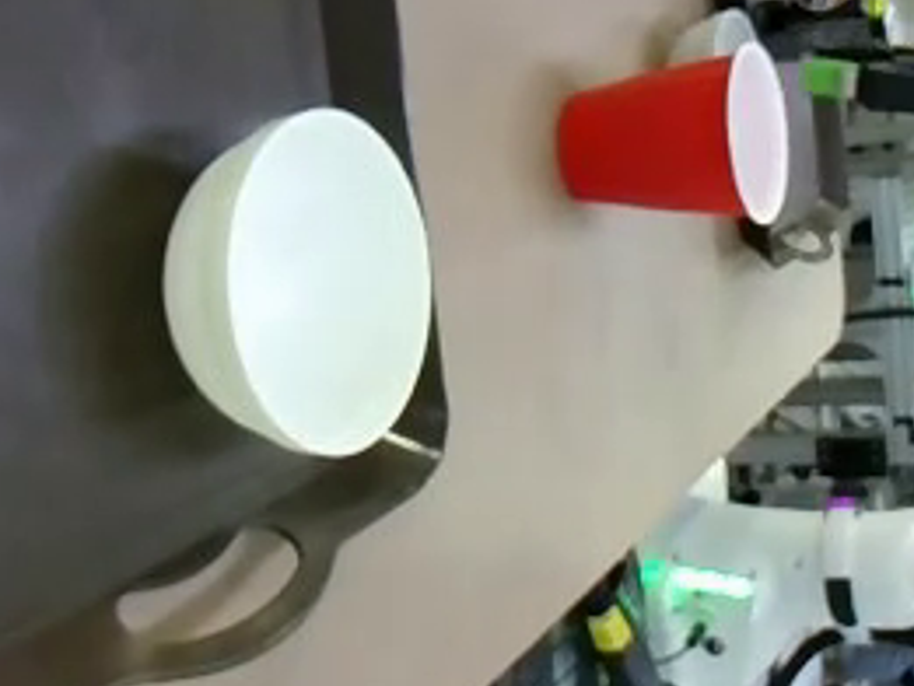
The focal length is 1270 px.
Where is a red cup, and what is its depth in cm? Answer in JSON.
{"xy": [695, 138], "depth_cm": 62.7}
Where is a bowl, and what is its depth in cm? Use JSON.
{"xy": [295, 278], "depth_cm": 39.3}
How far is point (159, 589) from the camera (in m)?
0.415
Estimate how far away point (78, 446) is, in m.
0.386
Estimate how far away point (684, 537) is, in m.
1.197
